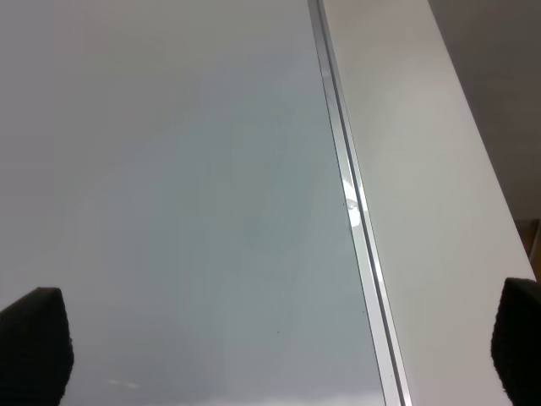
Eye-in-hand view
camera-to-spot at (x=444, y=323) distance: 41.3cm
depth to the spot at (x=101, y=159): 49.7cm
the spot at (x=236, y=111) z distance from camera: 55.4cm
